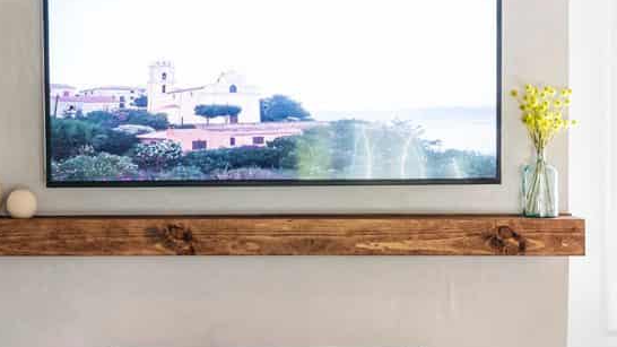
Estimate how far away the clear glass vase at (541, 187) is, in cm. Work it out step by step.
Opposite edges: (539, 156), (539, 218)
Physical size ≈ 18.9 cm
Size in the image = 218 − 156 = 62 px
Focal length ≈ 1140 px
Depth = focal length × physical size ÷ size in the image = 1140 × 18.9 ÷ 62 = 347.5 cm
